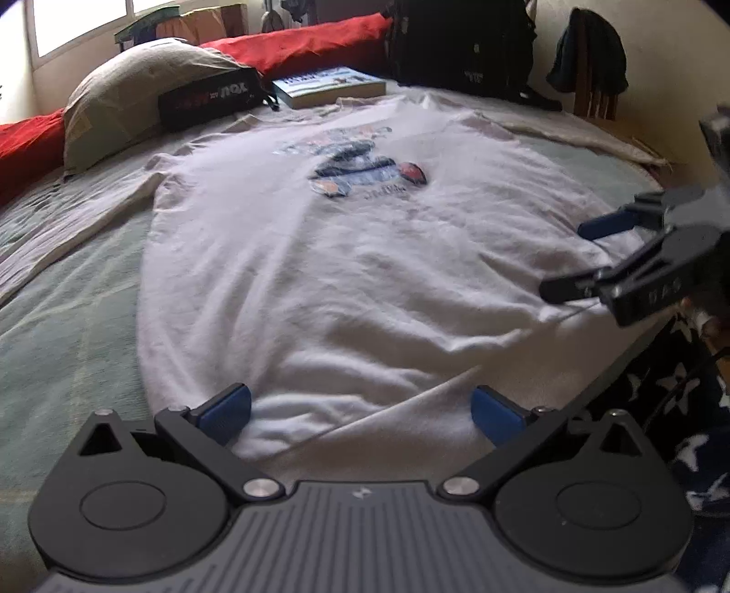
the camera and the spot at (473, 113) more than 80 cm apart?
no
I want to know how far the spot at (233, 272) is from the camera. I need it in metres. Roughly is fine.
0.20 m, roughly.
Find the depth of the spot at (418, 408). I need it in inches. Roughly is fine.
Around 6 in.
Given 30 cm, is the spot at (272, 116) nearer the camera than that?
no
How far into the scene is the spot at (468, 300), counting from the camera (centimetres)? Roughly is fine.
Approximately 18 cm.
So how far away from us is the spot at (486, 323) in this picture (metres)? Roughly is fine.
It's 0.17 m away.
